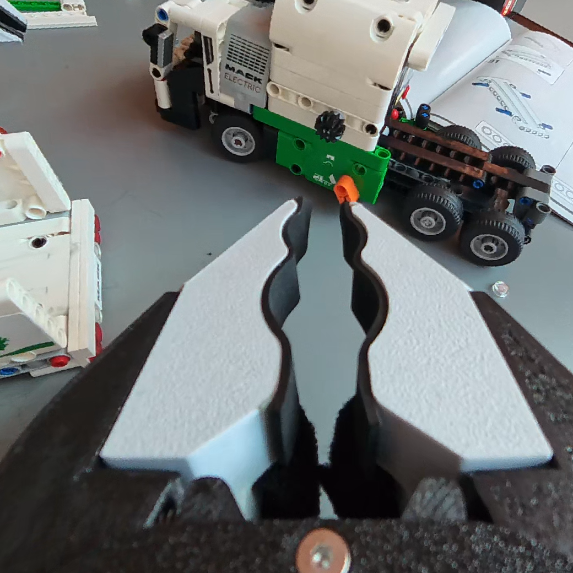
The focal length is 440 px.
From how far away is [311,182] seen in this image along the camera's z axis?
244mm

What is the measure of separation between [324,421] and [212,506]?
0.388ft

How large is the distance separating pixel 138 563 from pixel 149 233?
17.8 cm

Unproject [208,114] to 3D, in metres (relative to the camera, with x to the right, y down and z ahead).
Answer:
(-0.045, -0.104, 0.264)

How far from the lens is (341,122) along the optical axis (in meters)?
0.183

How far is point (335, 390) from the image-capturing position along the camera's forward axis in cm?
18.1

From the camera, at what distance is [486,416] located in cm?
6.8

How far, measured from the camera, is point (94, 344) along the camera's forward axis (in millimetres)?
173

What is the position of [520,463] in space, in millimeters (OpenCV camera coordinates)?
(34, 25, 62)

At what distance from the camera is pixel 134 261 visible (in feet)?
0.677

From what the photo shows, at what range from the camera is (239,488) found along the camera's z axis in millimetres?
77

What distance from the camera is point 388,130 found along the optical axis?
231 mm

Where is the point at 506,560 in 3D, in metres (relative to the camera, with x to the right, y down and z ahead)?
(0.025, 0.030, 0.050)

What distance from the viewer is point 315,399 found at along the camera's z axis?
179 millimetres
